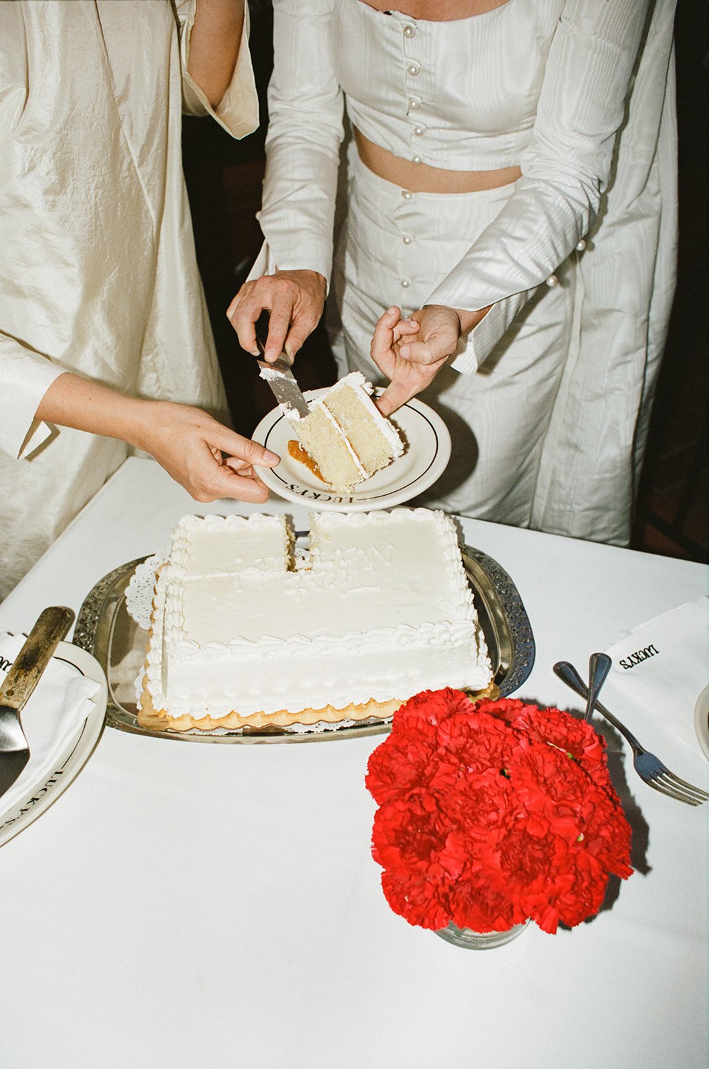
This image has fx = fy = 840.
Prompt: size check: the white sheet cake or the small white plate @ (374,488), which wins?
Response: The white sheet cake.

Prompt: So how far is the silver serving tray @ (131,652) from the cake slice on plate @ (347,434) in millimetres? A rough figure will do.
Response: Approximately 362mm.

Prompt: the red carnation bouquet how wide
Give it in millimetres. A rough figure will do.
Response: Approximately 210mm.

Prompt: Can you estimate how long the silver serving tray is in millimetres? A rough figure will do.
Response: Approximately 526mm.

